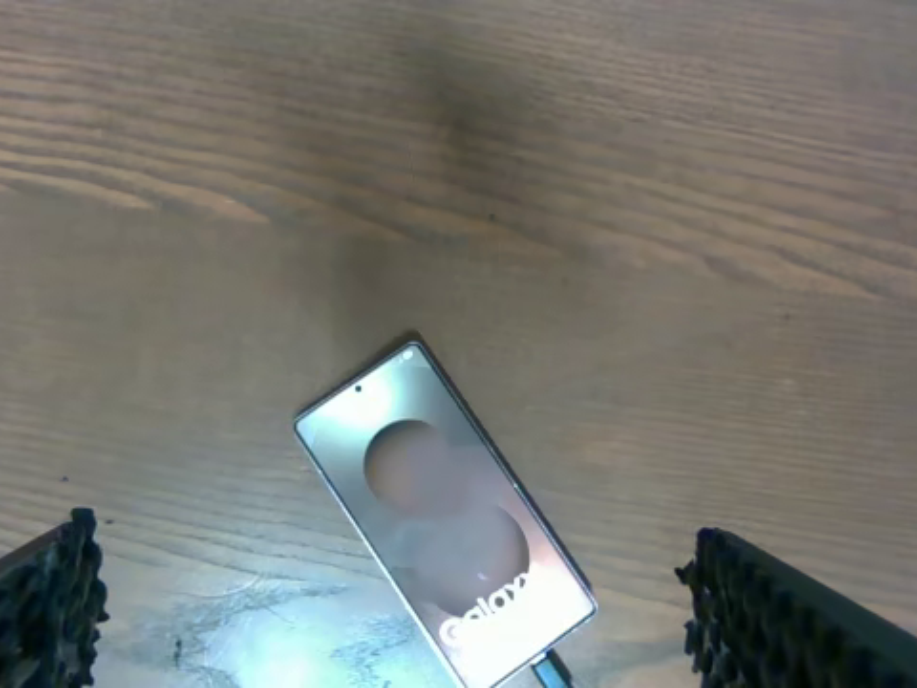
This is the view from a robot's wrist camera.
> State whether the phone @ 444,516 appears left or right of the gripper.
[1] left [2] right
2
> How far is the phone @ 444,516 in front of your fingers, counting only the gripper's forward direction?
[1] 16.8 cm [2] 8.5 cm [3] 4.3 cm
1
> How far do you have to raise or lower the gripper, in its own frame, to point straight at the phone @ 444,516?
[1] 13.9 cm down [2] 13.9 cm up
1
